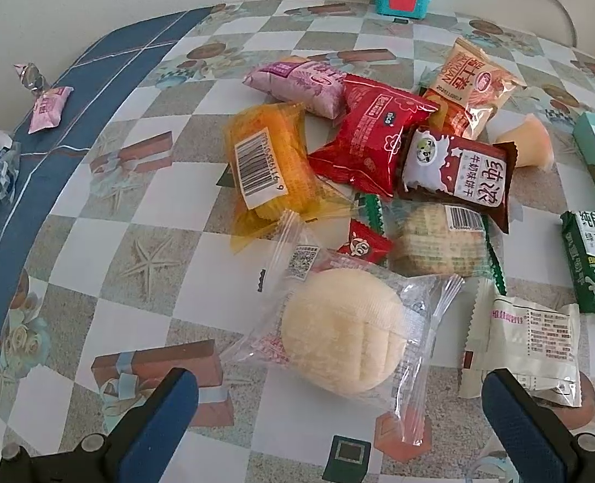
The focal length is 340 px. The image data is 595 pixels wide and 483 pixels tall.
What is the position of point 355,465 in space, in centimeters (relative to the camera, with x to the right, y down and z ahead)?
(2.6, 10.9, 13.7)

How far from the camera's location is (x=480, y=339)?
0.498 feet

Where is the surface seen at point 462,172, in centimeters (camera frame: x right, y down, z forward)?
(10.1, -4.5, 18.8)

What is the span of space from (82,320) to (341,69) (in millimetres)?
318

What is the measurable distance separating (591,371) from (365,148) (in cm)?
20.6

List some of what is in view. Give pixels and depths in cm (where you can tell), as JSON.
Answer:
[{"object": "red pack", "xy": [370, 133], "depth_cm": 19.9}, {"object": "green biscuit pack", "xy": [594, 262], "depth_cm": 15.0}, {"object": "brown milk-biscuit pack", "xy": [457, 172], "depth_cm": 18.8}, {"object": "clear-wrapped pale bun", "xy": [348, 326]}, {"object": "orange pack", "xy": [268, 161], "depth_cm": 19.0}, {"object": "white packet", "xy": [530, 342], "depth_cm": 13.9}]

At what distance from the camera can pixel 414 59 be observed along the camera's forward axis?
31.2cm

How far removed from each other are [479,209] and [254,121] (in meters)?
0.16

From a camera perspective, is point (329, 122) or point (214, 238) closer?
point (214, 238)

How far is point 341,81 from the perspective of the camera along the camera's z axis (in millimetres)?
244

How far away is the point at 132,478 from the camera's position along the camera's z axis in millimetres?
58

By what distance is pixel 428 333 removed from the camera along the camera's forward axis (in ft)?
0.49

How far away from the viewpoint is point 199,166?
0.838 ft

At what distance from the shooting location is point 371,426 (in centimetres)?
14.7

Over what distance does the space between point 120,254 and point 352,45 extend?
31.8 cm

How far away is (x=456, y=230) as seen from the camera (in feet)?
0.58

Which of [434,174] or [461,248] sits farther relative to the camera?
[434,174]
